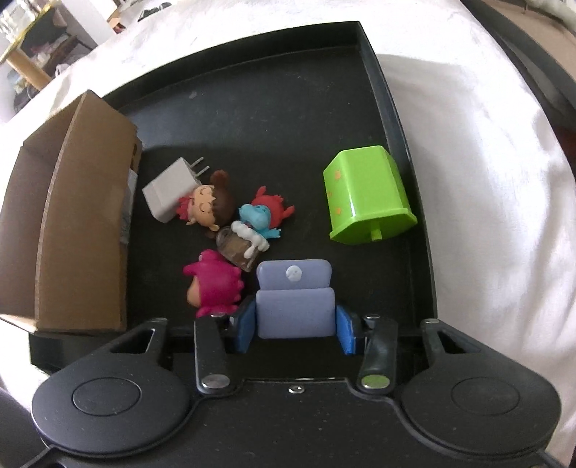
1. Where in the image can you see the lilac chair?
column 294, row 300
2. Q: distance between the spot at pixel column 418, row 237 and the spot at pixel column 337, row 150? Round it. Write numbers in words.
Ten centimetres.
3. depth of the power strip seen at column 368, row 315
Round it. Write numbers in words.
Not in view.
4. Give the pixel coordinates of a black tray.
column 252, row 89
